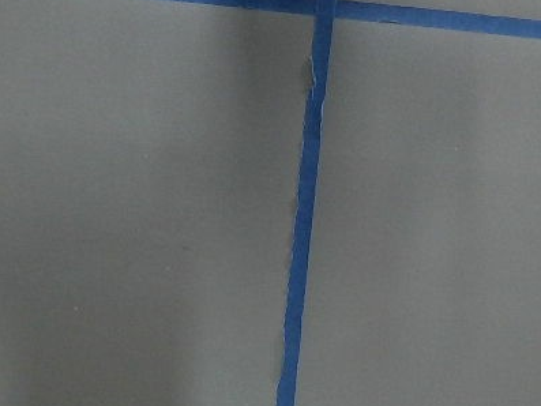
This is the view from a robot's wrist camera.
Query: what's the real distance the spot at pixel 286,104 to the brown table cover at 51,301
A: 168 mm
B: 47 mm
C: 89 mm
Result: A
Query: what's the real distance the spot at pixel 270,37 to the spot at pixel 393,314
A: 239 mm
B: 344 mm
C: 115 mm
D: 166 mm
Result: D
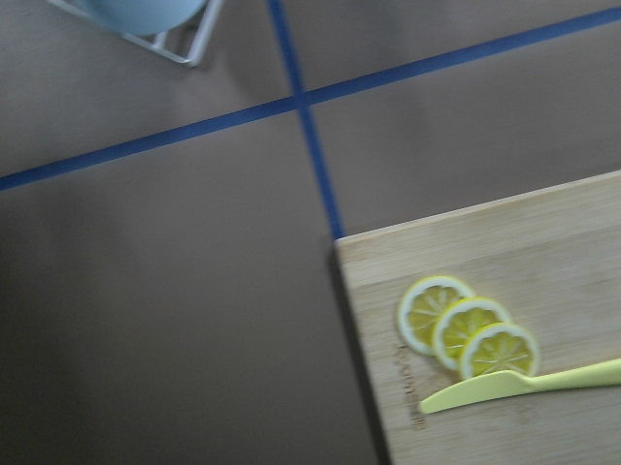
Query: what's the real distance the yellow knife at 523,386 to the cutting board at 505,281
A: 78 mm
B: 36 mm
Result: A
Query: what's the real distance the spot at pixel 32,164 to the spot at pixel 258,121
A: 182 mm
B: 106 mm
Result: A
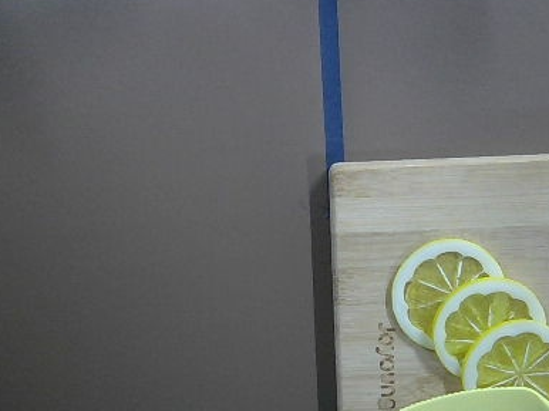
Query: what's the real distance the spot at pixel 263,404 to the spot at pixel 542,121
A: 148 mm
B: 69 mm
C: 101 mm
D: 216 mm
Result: D
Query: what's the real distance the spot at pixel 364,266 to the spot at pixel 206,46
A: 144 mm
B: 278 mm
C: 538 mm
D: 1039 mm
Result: A
